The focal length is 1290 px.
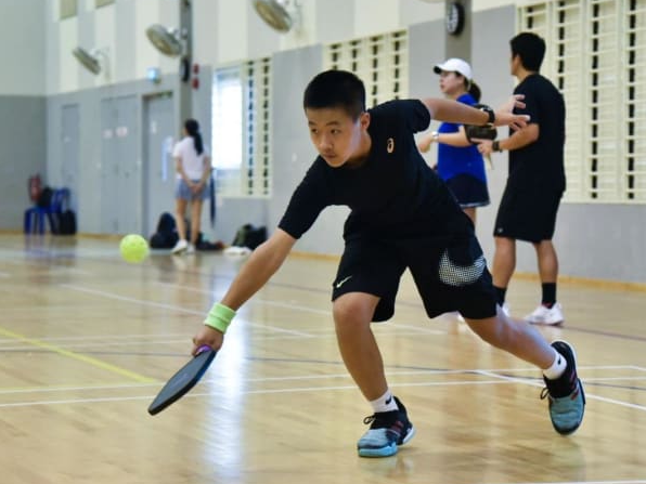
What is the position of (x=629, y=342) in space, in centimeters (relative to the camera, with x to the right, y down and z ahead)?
(171, 56, 719)

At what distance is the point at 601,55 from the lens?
38.4ft

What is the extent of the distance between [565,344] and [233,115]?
14488 millimetres

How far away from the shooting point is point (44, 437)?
4408 millimetres

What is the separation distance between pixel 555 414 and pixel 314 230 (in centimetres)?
1220

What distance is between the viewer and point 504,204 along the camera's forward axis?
314 inches

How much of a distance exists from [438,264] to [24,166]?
22007mm

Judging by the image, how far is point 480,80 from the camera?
43.3ft

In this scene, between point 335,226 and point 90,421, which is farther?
point 335,226

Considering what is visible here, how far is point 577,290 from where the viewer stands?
11036 millimetres

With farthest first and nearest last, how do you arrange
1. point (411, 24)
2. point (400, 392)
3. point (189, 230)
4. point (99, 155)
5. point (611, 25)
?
point (99, 155)
point (189, 230)
point (411, 24)
point (611, 25)
point (400, 392)

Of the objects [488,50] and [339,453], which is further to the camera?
[488,50]

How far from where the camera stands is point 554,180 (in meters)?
7.96

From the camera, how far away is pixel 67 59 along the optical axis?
80.1 feet

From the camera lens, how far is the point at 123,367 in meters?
6.21

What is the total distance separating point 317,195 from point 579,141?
839 centimetres

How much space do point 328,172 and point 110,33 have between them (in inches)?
754

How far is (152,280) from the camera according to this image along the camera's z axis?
38.8ft

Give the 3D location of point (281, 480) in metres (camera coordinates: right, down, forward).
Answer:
(-0.12, 0.70, 3.77)

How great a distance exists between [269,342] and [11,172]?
18.9 m

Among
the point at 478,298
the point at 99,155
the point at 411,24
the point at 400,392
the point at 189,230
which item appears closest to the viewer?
the point at 478,298

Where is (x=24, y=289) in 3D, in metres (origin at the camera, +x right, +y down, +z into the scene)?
(-2.54, 0.41, 10.97)
